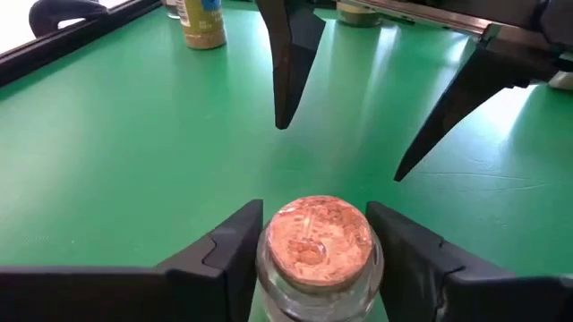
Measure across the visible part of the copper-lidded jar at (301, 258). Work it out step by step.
True size ≈ 3.6 cm
Edges: (256, 258), (382, 258)
Apparent size = 382 − 256 = 126 px
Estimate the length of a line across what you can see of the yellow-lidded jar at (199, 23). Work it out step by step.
True size ≈ 4.2 cm
Edges: (181, 26), (222, 20)
Apparent size = √((222 − 181)² + (26 − 20)²) = 41 px
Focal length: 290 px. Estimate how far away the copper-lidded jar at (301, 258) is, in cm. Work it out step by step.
Distance = focal length × true size ÷ apparent size = 290 × 3.6 ÷ 126 = 8.3 cm
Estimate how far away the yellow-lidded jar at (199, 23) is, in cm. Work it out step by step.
Distance = focal length × true size ÷ apparent size = 290 × 4.2 ÷ 41 = 29.7 cm
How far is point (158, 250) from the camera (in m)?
0.142
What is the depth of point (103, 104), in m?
0.238
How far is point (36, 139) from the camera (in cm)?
20.6
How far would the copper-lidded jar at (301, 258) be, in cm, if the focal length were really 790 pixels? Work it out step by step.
Distance = focal length × true size ÷ apparent size = 790 × 3.6 ÷ 126 = 22.6 cm
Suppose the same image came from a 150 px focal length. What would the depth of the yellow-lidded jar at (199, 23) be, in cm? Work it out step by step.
Distance = focal length × true size ÷ apparent size = 150 × 4.2 ÷ 41 = 15.4 cm
